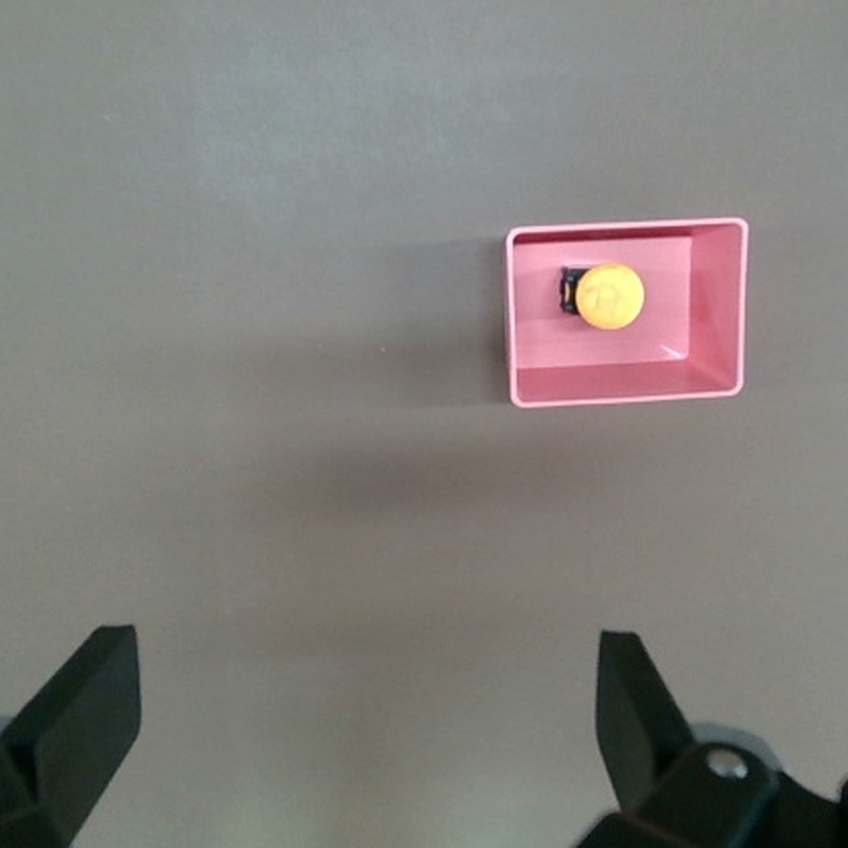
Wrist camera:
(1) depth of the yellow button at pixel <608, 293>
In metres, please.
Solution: about 0.452 m
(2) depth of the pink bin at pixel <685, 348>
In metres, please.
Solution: about 0.542 m
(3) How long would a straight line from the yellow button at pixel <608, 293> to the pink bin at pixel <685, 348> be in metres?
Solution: about 0.120 m
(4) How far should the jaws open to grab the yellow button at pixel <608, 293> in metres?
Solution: about 0.038 m
